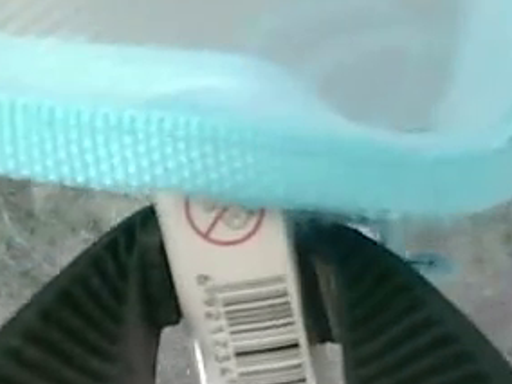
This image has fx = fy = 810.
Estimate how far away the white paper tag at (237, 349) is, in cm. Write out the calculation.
Actual size ≈ 1.7 cm
Opposite edges: (195, 359), (305, 333)
Size in the image = sqrt((305 - 195)^2 + (359 - 333)^2) = 113 px
Depth = focal length * actual size / size in the image = 810 * 1.7 / 113 = 12.2 cm
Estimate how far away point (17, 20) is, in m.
0.201
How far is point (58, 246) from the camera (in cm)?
22.4
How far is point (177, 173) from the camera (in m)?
0.114
